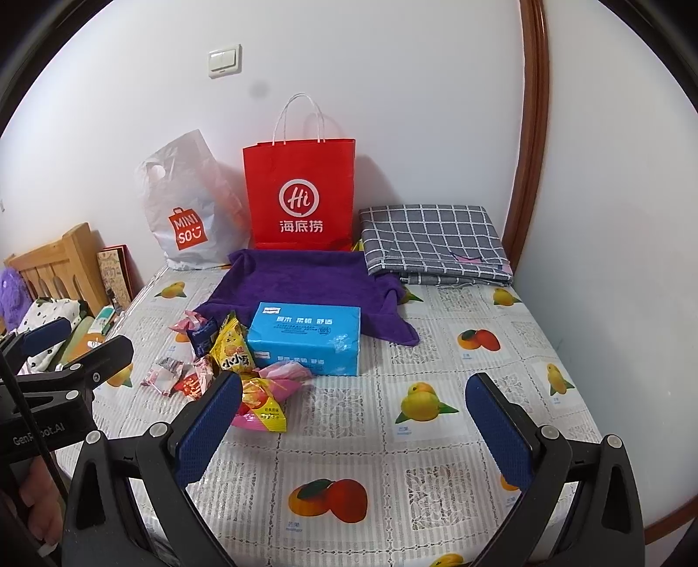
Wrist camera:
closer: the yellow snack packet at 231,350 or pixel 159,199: the yellow snack packet at 231,350
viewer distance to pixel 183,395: 31.1 centimetres
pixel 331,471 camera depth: 25.3 centimetres
